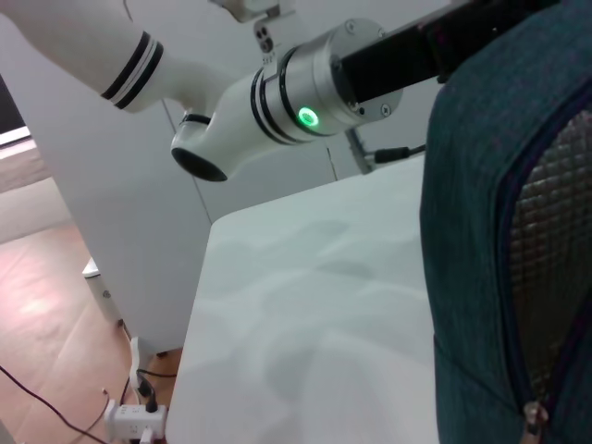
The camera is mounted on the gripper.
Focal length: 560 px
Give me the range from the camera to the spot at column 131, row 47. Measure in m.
0.382

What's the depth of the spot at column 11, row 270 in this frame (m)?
3.189

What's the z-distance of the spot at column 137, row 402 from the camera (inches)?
69.4

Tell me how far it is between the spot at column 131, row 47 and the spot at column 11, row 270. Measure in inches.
126.6

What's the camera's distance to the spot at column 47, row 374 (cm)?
207.3

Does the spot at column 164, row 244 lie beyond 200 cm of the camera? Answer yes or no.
No

